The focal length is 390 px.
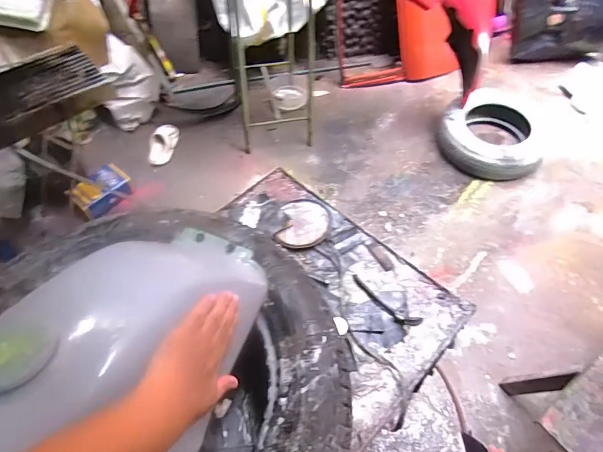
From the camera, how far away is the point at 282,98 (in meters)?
2.367

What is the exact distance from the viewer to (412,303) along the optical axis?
0.864 metres

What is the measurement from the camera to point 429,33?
223.8 centimetres

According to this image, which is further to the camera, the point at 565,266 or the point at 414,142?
the point at 414,142

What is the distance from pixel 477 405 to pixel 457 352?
189mm

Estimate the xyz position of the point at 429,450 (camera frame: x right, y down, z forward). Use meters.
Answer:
(0.420, 0.738, 1.298)

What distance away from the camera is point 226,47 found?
2.516 metres

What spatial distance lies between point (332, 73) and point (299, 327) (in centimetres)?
212.7

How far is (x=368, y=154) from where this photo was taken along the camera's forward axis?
2173mm

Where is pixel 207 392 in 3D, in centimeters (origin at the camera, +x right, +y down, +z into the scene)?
(-10.4, 18.4, 43.7)

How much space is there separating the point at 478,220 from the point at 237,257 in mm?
1590

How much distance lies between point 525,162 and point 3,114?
84.40 inches

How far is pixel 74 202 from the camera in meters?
1.715

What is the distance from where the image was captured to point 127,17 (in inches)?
79.53

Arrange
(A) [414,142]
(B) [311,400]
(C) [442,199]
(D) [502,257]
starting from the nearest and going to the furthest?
(B) [311,400] → (D) [502,257] → (C) [442,199] → (A) [414,142]

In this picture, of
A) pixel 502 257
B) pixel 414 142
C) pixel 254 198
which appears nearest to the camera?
pixel 254 198

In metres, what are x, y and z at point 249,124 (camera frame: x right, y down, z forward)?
(-0.260, -0.503, 1.962)

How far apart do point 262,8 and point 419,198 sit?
1.330 m

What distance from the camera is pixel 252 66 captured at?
2.298 metres

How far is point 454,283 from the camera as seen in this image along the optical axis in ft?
5.529

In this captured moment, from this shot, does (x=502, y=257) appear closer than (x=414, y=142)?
Yes

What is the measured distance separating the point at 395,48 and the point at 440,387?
6.664 ft

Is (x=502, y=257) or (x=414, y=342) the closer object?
(x=414, y=342)
